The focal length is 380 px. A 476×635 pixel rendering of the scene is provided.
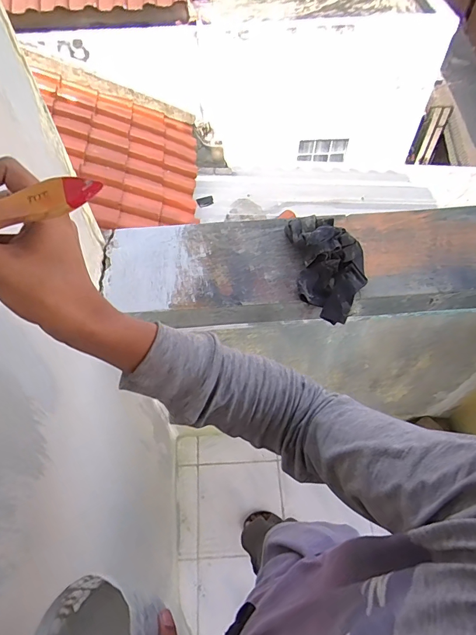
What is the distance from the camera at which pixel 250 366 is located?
1.149ft

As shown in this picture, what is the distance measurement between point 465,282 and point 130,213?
2.133 m

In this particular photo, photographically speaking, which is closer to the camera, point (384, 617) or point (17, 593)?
point (384, 617)

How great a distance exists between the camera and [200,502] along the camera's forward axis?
53.92 inches

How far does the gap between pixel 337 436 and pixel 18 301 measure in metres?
0.262

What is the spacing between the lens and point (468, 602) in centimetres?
19.7

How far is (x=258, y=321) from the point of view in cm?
75.6

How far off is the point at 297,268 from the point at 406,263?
0.753 feet

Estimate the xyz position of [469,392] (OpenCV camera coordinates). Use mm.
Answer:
(798, 259, 1324)

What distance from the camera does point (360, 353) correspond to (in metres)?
1.018

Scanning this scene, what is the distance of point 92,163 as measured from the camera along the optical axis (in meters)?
2.574

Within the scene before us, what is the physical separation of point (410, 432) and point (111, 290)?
23.27 inches

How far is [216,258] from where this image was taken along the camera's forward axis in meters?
0.775

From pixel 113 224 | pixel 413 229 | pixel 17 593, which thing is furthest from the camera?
pixel 113 224

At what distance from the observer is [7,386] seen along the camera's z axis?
0.418 meters

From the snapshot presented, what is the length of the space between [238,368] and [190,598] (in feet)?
4.021

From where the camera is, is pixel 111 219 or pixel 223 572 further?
pixel 111 219

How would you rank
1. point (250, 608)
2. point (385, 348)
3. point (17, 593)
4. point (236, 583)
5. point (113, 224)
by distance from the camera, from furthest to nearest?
point (113, 224), point (236, 583), point (385, 348), point (250, 608), point (17, 593)

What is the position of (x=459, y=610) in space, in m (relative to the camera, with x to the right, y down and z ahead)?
(0.115, 0.152, 0.198)

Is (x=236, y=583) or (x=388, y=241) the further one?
(x=236, y=583)

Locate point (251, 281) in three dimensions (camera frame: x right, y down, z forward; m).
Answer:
(0.025, -0.071, 0.745)

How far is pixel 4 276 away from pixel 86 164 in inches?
102.95

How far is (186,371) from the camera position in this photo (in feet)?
1.035
